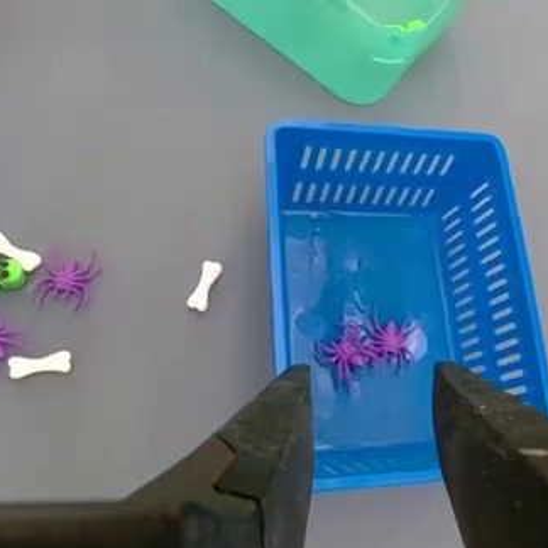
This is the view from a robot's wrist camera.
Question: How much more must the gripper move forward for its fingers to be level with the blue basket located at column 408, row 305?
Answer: 6.6 in in the pointing direction.

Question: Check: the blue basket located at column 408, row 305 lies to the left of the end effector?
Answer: no

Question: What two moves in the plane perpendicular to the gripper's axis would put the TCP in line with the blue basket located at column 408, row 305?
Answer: Move 1.4 in to the right and 1.8 in down.

